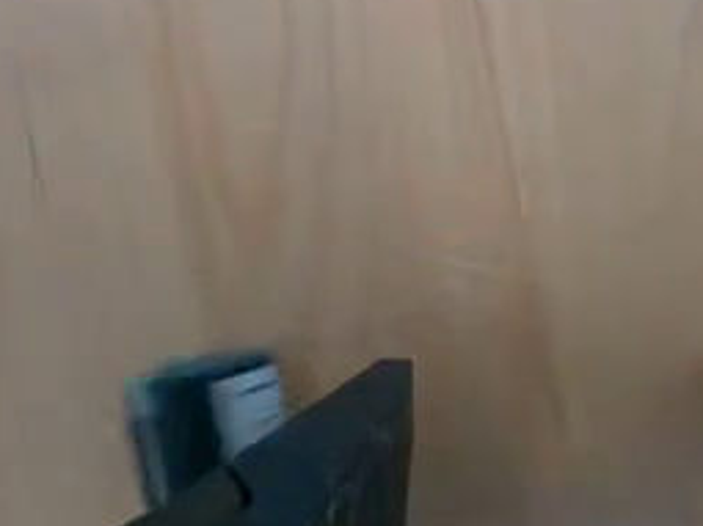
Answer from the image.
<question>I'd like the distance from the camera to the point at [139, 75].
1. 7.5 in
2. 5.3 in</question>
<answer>2. 5.3 in</answer>
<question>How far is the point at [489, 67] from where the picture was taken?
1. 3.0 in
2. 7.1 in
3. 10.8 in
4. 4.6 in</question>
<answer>4. 4.6 in</answer>
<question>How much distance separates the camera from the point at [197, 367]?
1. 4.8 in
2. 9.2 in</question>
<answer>1. 4.8 in</answer>
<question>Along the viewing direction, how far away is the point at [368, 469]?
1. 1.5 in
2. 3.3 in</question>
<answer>2. 3.3 in</answer>
